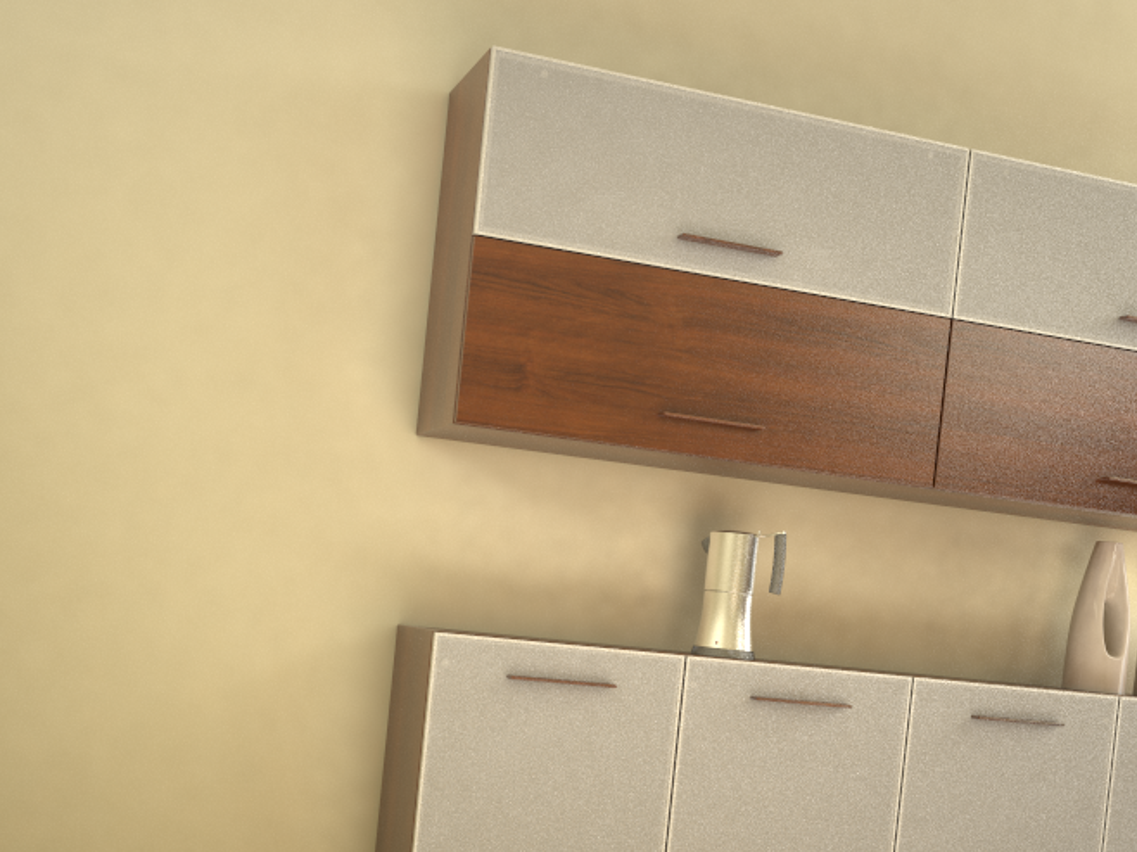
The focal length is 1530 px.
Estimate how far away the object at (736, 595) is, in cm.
361.1
